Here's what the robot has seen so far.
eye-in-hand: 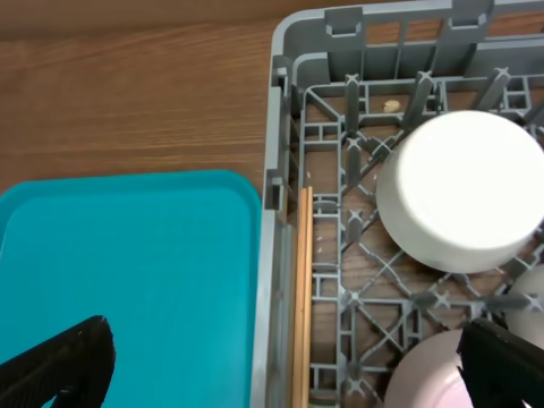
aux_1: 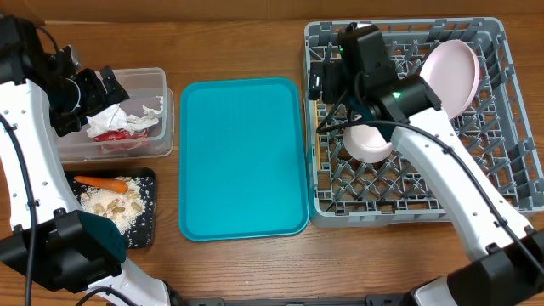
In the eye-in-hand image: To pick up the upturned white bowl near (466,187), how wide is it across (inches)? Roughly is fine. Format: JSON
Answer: {"value_in": 4}
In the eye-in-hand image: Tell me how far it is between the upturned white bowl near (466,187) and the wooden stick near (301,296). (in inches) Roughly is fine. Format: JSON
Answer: {"value_in": 6}
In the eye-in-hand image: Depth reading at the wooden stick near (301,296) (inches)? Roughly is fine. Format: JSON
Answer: {"value_in": 11}
